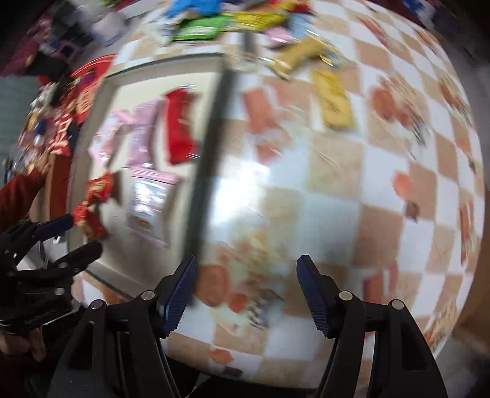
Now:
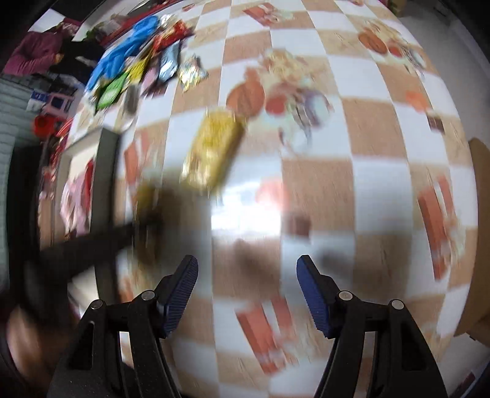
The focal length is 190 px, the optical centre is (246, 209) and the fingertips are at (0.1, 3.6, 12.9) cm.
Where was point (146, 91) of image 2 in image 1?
[274, 44]
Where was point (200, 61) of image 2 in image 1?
[335, 47]
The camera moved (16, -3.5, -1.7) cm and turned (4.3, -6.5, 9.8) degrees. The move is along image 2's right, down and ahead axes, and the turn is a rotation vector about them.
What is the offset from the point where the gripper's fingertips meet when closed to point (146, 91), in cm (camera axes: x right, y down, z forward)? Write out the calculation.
Match in image 1: (274, 44)
Lens distortion: too large to triangulate
Depth ≈ 19.3 cm
Right of the camera ≈ -13.6 cm
Down from the camera ≈ -16.1 cm
Offset = (right, down, depth) - fingertips = (-13.6, -16.1, 19.3) - (0.1, 3.6, 12.9) = (-13.7, -19.7, 6.4) cm
Between the fingers? no
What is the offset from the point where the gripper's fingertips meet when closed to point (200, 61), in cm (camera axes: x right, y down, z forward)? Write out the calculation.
Match in image 1: (335, 47)
Lens distortion: too large to triangulate
Depth ≈ 18.3 cm
Right of the camera ≈ -6.0 cm
Down from the camera ≈ -18.9 cm
Offset = (right, down, depth) - fingertips = (-6.0, -18.9, 18.3) - (0.1, 3.6, 12.9) = (-6.1, -22.5, 5.4) cm
Between the fingers? no
